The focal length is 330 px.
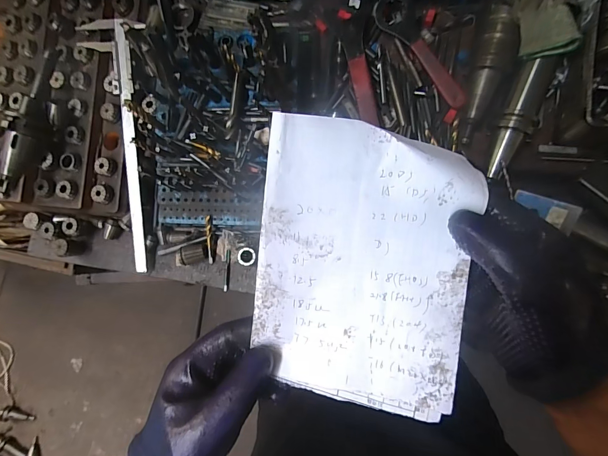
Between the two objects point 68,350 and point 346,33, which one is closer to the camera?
point 346,33

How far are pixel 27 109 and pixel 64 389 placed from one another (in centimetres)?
138.3

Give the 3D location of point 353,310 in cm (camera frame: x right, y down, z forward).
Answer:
(3.7, 6.2, 24.6)

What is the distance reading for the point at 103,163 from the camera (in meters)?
0.528

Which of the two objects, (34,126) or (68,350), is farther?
(68,350)

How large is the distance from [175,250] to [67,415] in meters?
1.402

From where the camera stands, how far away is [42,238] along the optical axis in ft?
1.828

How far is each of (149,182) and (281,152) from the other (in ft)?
1.330

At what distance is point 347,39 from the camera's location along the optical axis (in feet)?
1.674

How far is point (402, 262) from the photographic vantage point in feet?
0.778

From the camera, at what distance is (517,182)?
0.477 metres

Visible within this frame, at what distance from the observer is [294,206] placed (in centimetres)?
23.0

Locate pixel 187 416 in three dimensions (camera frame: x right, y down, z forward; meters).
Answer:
(-0.079, 0.129, 0.224)

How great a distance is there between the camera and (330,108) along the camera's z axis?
526 millimetres

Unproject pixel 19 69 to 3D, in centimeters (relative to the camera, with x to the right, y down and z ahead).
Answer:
(-45.6, -25.3, 52.5)

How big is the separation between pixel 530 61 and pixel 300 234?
1.411 feet

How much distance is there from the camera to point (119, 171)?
1.767 feet

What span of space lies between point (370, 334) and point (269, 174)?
13.8 centimetres

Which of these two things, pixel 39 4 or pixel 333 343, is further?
pixel 39 4

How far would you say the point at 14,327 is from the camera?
143.7 cm

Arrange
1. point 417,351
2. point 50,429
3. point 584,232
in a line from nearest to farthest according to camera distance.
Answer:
point 417,351, point 584,232, point 50,429

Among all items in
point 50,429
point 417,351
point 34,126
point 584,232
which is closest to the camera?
point 417,351

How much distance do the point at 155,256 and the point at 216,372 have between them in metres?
0.354
